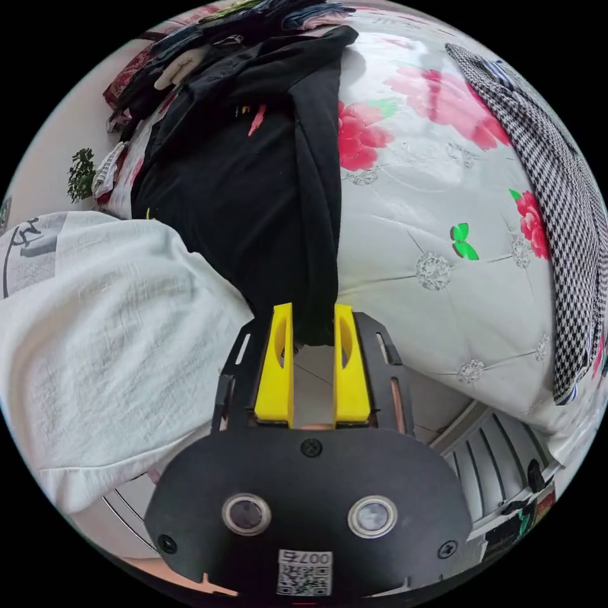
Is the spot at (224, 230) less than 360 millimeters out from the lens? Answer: yep
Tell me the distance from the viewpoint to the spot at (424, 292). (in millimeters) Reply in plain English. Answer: Roughly 160 millimeters from the viewpoint.
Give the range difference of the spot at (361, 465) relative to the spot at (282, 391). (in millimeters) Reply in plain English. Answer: Looks like -29 millimeters.
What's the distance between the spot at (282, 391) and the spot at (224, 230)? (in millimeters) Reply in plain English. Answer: About 233 millimeters.
